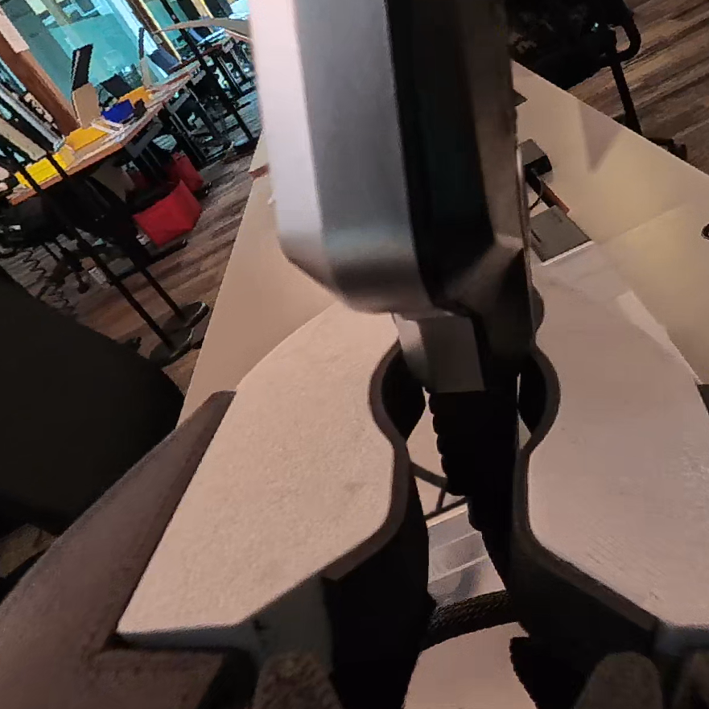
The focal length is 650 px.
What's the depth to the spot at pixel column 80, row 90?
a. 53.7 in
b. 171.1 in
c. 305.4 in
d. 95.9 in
b
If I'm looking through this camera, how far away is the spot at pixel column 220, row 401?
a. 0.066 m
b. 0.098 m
b
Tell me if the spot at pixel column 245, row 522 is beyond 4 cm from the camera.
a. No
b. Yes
b
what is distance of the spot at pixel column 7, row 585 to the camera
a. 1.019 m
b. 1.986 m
b
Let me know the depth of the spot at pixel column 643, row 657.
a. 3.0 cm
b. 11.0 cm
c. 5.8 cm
c
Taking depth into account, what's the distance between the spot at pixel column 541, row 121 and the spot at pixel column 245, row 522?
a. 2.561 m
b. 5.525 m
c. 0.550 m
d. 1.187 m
d
